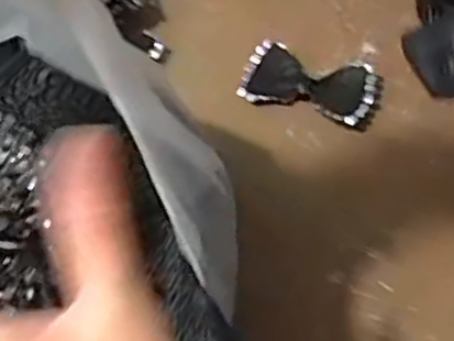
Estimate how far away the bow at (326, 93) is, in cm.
53.7
